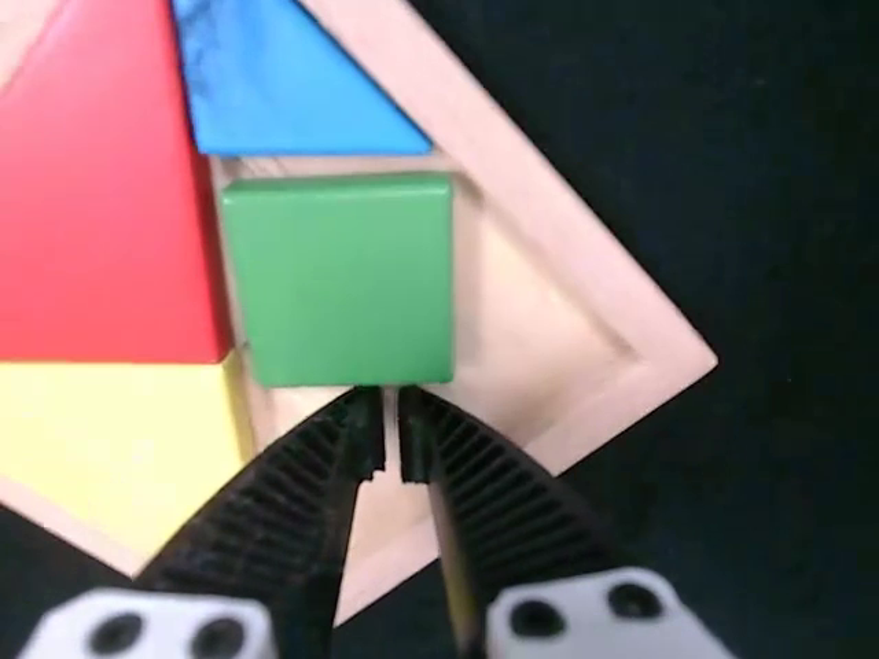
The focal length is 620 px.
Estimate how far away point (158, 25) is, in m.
0.085
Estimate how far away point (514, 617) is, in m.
0.075
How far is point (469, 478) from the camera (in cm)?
10.1
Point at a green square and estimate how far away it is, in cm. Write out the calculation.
Location: (344, 257)
Edge pixels: (237, 285), (451, 277)
Size in the image = sqrt((451 - 237)**2 + (285 - 277)**2) = 214 px
Actual size ~ 3.5 cm
Distance from the camera = focal length * actual size / size in the image = 620 * 3.5 / 214 = 10.1 cm
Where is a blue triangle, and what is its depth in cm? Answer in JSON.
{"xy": [272, 88], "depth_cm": 8.9}
